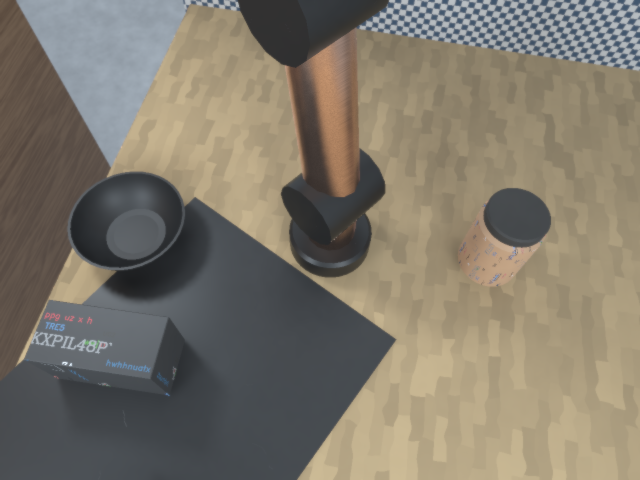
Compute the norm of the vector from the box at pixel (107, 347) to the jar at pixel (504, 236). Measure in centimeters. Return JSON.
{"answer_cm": 40.4}
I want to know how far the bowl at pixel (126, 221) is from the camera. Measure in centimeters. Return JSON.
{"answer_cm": 63.6}
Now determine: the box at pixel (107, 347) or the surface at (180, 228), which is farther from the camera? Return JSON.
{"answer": "surface at (180, 228)"}
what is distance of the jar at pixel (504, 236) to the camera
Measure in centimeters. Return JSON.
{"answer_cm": 51.5}
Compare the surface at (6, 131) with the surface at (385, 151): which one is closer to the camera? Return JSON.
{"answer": "surface at (385, 151)"}
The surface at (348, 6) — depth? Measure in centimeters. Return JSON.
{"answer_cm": 33.3}
